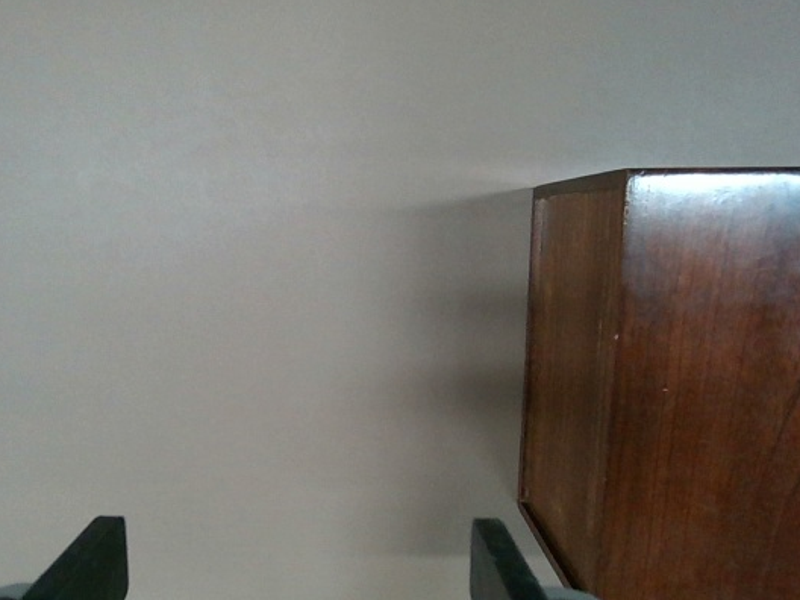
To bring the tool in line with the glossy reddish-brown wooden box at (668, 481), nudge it right.
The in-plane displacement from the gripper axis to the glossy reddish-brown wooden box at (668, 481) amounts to 0.249 m right and 0.070 m down.
